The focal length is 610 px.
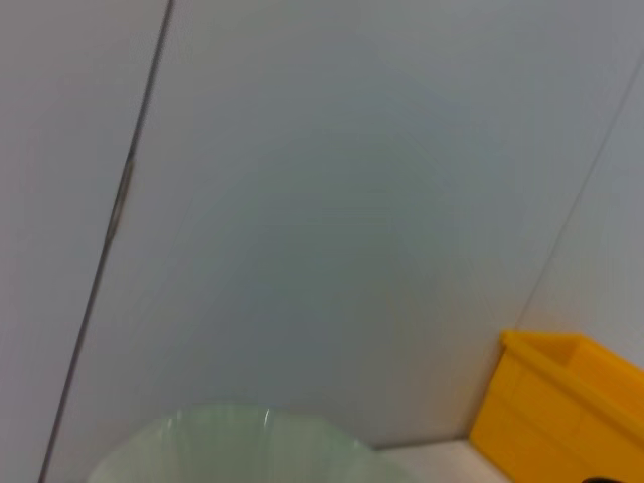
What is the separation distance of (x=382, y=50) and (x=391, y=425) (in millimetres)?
318

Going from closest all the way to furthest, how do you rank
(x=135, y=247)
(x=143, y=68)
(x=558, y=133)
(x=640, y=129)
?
(x=143, y=68) < (x=135, y=247) < (x=558, y=133) < (x=640, y=129)

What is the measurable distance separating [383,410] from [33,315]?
0.301 metres

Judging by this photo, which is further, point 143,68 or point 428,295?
point 428,295

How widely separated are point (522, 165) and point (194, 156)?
273mm

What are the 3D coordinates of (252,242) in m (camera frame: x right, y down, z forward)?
(-0.039, -0.001, 0.374)

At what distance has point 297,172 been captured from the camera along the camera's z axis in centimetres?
37.1

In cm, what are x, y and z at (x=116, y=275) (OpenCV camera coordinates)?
(-10.8, 1.7, 33.5)

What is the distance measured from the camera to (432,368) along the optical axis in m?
0.529

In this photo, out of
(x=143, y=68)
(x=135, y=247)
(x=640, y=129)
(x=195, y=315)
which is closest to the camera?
(x=143, y=68)

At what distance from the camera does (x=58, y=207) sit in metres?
0.303

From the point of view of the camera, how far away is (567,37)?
0.452 m

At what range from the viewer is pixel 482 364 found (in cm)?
56.9

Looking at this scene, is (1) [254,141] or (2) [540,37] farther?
(2) [540,37]

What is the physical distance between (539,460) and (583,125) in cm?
28.6

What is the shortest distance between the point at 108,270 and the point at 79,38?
11.9 centimetres

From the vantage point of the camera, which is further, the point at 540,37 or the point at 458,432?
the point at 458,432

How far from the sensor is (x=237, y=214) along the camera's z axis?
361 millimetres

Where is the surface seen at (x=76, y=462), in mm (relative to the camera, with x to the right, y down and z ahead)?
(-143, 131, 372)

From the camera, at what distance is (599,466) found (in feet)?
1.611

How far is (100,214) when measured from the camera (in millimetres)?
315

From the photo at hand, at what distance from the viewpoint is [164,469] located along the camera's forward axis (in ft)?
1.195

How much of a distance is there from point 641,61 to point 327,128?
0.311m
